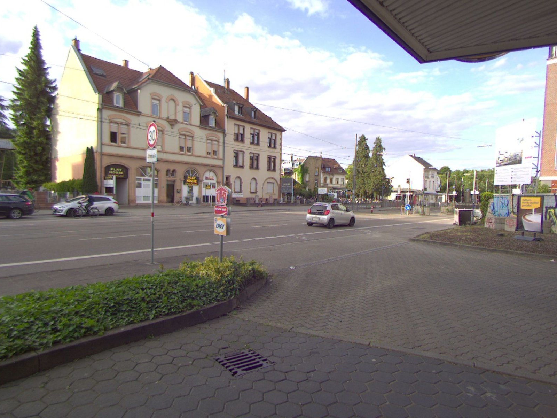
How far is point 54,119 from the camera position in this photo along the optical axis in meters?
38.1

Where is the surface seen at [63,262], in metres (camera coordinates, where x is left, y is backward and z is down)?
(5.39, -8.36, 1.27)

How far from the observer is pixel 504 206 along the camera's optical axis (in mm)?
20493

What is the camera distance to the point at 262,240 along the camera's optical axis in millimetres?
13342

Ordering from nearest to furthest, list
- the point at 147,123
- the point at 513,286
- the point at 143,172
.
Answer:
the point at 513,286 → the point at 147,123 → the point at 143,172

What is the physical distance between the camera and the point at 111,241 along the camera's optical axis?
11425 mm

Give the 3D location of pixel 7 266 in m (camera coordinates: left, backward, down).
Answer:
(6.26, -7.68, 1.27)

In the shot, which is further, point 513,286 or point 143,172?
point 143,172

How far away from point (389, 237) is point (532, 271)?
7.38 meters

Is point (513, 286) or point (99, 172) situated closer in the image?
point (513, 286)

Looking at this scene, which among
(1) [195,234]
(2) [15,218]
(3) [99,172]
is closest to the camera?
(1) [195,234]

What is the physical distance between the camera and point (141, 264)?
7.87 meters

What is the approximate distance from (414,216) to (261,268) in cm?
2523

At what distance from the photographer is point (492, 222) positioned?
1908 cm

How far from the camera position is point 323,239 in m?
13.7

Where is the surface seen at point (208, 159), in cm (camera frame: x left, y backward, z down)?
(877, -4269, -602)

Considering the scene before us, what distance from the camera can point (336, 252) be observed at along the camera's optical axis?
10.6m

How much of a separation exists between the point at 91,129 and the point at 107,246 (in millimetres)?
26285

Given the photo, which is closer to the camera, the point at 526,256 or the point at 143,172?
the point at 526,256

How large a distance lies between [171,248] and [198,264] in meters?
5.06

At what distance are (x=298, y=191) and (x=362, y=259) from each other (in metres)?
56.1

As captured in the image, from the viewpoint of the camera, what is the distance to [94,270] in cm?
706

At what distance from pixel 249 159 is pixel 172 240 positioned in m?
40.3
